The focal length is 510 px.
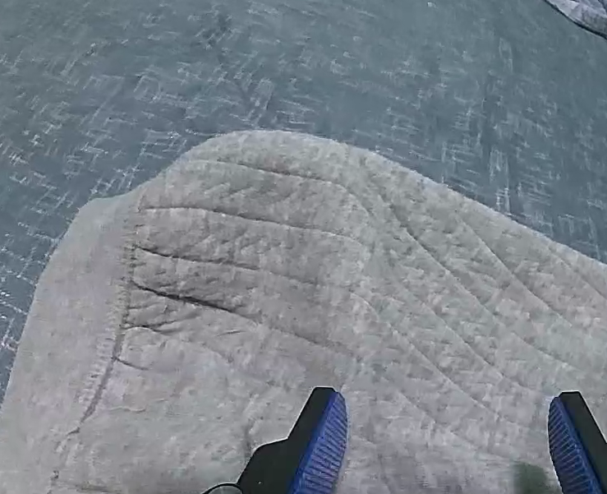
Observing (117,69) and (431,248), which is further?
(117,69)

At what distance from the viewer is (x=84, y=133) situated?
0.24m

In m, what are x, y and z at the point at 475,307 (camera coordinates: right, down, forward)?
(0.058, 0.021, 0.164)

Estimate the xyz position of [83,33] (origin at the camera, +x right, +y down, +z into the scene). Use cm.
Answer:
(-16.1, -14.2, 30.1)

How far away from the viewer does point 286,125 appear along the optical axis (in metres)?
0.27

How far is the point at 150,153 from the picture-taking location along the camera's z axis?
24.0 cm

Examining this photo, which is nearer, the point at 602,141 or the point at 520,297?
the point at 520,297

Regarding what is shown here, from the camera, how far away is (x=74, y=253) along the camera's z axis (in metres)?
0.16

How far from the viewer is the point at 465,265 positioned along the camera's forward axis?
0.17m

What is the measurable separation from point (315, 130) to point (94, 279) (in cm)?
15.1

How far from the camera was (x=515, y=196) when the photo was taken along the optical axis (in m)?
0.26

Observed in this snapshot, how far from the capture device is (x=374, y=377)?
14.8cm

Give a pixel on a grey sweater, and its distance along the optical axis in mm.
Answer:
(411, 297), 162 mm

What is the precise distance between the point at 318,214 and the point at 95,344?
8.4 cm

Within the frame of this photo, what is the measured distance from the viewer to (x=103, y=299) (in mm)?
155

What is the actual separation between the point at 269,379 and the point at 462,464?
62mm

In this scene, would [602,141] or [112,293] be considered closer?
[112,293]

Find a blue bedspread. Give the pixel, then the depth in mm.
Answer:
(116, 18), 316 mm
